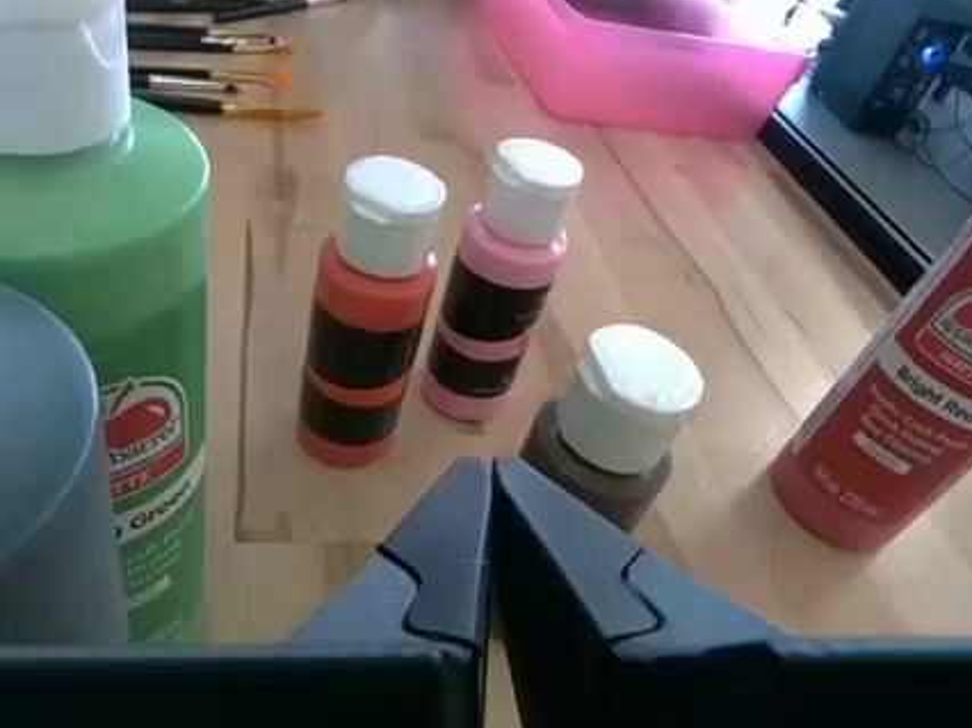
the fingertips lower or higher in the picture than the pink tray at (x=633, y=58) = lower
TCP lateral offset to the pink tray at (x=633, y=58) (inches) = right 4.4
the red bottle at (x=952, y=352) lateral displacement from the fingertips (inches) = right 5.6
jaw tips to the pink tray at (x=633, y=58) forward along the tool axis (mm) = 401
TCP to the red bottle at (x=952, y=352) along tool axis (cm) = 10.8
